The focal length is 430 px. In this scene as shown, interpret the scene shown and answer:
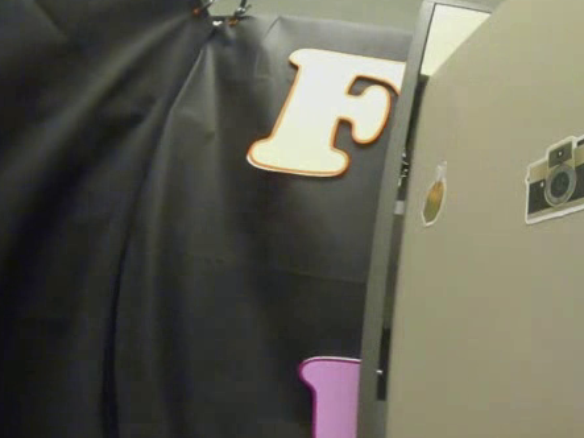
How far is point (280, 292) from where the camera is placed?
2.198ft

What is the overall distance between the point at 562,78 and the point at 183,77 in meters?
0.70

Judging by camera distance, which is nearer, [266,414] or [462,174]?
[462,174]

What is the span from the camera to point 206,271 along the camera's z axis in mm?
676

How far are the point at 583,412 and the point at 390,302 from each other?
223 millimetres

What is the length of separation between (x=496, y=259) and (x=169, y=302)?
0.55m

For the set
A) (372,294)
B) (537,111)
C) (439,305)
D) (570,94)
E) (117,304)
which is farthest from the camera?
(117,304)

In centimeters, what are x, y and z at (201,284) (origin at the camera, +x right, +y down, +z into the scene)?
(-15.1, 11.0, 67.0)

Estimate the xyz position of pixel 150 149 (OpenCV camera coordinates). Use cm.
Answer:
(-23.8, -13.1, 65.7)

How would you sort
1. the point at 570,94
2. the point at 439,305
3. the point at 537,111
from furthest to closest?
the point at 439,305 > the point at 537,111 > the point at 570,94

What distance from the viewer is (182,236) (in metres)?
0.68

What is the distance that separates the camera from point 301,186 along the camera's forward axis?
71.2cm

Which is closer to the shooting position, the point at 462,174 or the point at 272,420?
the point at 462,174

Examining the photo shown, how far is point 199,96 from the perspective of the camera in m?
0.77

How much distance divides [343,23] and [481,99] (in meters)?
0.70

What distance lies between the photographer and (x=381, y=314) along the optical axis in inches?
12.76

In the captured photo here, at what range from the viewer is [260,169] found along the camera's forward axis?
2.380 feet

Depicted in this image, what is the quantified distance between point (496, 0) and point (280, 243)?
1.79 meters

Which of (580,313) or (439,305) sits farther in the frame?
(439,305)

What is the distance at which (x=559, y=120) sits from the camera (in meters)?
0.17

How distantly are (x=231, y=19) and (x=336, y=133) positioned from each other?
45.7cm

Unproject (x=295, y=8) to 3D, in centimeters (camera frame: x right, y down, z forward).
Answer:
(-10.4, -122.9, 196.7)

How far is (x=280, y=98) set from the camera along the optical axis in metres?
0.77
